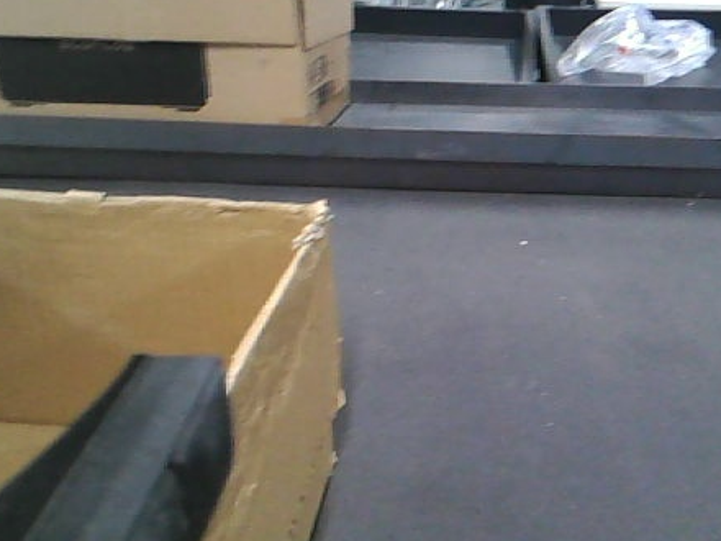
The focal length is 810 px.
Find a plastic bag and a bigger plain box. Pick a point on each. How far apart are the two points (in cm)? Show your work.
Plastic bag: at (630, 41), depth ≈ 157.9 cm
Bigger plain box: at (69, 282), depth ≈ 51.1 cm
Offset across the image ≈ 65.5 cm
Depth offset = 157.9 - 51.1 = 106.8 cm
Total distance = √(offset across the image² + depth offset²) = √(65.5² + 106.8²) = 125.3 cm
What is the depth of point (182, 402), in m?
0.099
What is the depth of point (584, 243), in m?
0.828
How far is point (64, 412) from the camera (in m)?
0.556
